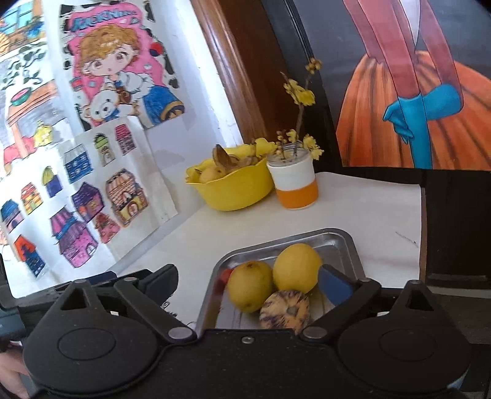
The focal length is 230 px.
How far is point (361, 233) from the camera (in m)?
0.307
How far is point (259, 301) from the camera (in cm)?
23.9
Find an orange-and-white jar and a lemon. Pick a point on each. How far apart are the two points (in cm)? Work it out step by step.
Orange-and-white jar: at (294, 176), depth ≈ 37.8 cm
Lemon: at (249, 284), depth ≈ 24.1 cm
Difference in the image plane ≈ 15.8 cm
Depth difference = 37.8 - 24.1 = 13.7 cm
Total distance = √(difference in the image plane² + depth difference²) = √(15.8² + 13.7²) = 20.9 cm
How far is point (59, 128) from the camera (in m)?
0.290
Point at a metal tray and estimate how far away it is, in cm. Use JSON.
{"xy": [334, 245], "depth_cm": 29.4}
